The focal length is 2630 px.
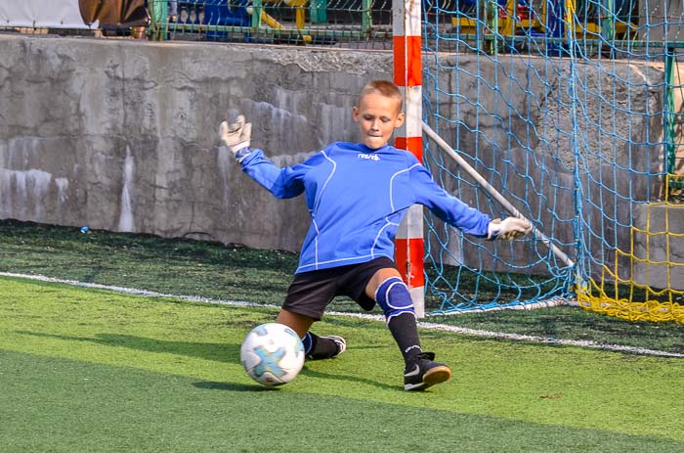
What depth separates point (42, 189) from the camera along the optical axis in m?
21.6

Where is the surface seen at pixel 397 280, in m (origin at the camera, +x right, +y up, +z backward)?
(0.23, -0.22, -10.85)

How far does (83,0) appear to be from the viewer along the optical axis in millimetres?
21735

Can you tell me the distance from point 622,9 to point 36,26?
713 cm

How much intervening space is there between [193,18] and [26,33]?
2.31 metres

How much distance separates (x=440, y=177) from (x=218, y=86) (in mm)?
2857

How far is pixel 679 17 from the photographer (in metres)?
16.4

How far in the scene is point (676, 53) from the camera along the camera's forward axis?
16.7 m

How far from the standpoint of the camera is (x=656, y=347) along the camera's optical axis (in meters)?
12.5

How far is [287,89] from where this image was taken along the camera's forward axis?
19035mm

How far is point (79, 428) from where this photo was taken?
918cm

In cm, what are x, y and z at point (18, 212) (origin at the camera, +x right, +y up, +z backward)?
(-271, 11, -2196)

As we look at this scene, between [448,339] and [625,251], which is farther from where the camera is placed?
[625,251]

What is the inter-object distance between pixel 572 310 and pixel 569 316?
0.38 metres

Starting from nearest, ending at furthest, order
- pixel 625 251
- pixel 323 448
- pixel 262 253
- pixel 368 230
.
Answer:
pixel 323 448 < pixel 368 230 < pixel 625 251 < pixel 262 253

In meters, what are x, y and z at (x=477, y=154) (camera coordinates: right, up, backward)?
(0.89, 0.47, -17.23)

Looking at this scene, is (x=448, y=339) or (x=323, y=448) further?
(x=448, y=339)

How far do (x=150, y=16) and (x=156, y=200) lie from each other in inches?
64.1

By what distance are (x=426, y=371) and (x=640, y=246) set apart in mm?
5728

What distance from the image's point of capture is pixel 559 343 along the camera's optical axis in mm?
12658

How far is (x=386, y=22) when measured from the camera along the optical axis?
19.3 m

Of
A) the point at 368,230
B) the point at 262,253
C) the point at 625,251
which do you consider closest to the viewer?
the point at 368,230

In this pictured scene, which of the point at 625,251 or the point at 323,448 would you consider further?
the point at 625,251
